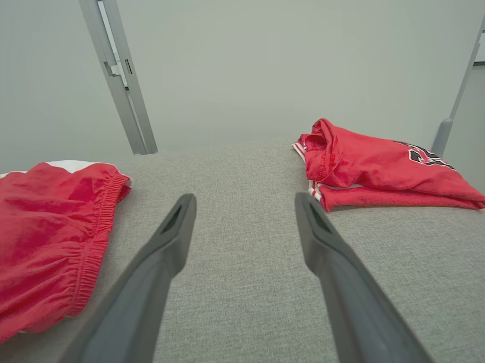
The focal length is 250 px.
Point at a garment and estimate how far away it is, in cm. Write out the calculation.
Location: (367, 170)
Opposite edges: (301, 157), (477, 209)
Span in pixels = sqrt((477 - 301)^2 + (209 - 157)^2) = 184 px
True span: about 21.2 cm
Depth = focal length * true span / span in pixels = 250 * 21.2 / 184 = 28.8 cm
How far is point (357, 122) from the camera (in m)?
0.78
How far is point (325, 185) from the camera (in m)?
0.30
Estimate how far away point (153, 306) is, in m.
0.06
